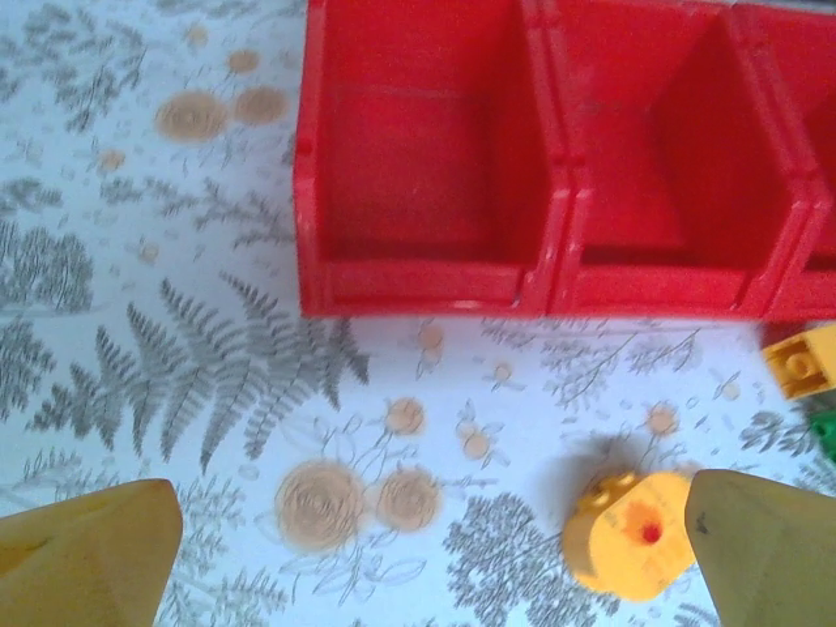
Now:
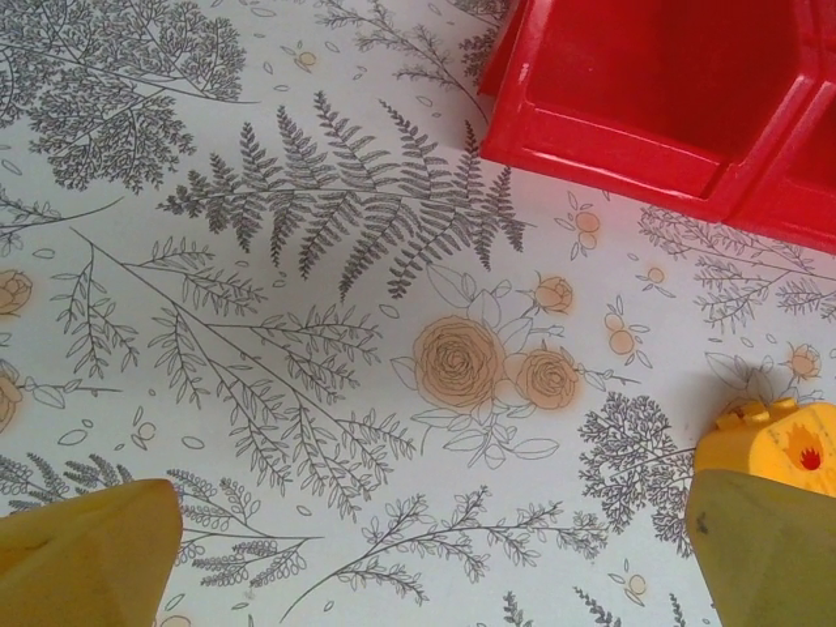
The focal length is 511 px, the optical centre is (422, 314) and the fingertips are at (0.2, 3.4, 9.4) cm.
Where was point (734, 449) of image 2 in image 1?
[582, 535]
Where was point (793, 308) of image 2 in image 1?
[644, 369]
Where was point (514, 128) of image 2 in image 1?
[320, 285]
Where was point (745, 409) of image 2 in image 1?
[602, 485]
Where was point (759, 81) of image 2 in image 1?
[537, 192]
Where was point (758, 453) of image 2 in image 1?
[596, 540]
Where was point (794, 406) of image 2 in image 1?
[633, 482]
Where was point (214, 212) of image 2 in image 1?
[78, 419]
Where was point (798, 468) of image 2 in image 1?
[637, 545]
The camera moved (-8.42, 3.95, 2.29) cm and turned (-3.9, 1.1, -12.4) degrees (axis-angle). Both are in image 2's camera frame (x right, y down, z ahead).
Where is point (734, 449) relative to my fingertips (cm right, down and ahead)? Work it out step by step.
In image 1: (582, 535)
Lens distortion: small
Corrected for the turn = (582, 535) rotated by (3.9, -1.1, 12.4) degrees = (521, 521)
Parallax in x = 521 − 734 = -213 px
Pixels from centre = 521 − 422 = 99 px
Depth = (focal length × move right − pixels from centre × move ahead) ÷ parallax = (511 × (-8.42) − 99 × 2.29) ÷ (-213) = (-4302.62 − 226.71) ÷ (-213) = -4529.33 ÷ (-213) = 21.3 cm
Right of the camera ≈ 13.2 cm
Down from the camera ≈ 5.7 cm
From the fingertips = (right, down, depth) − fingertips = (13.2, 5.7, 21.3) − (0.2, 3.4, 9.4) = (13.0, 2.3, 11.9) cm
Is that point where the fingertips would close? no
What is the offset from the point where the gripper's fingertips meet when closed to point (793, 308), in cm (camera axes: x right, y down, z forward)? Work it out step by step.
In image 1: (644, 369)
Lens distortion: small
Corrected for the turn = (644, 369) rotated by (3.9, -1.1, 12.4) degrees = (618, 379)
Parallax in x = 618 − 793 = -175 px
Pixels from centre = 618 − 422 = 196 px
Depth = (focal length × move right − pixels from centre × move ahead) ÷ parallax = (511 × (-8.42) − 196 × 2.29) ÷ (-175) = (-4302.62 − 448.84) ÷ (-175) = -4751.46 ÷ (-175) = 27.2 cm
Right of the camera ≈ 20.1 cm
Down from the camera ≈ -0.3 cm
From the fingertips = (right, down, depth) − fingertips = (20.1, -0.3, 27.2) − (0.2, 3.4, 9.4) = (19.9, -3.7, 17.8) cm
Is that point where the fingertips would close? no
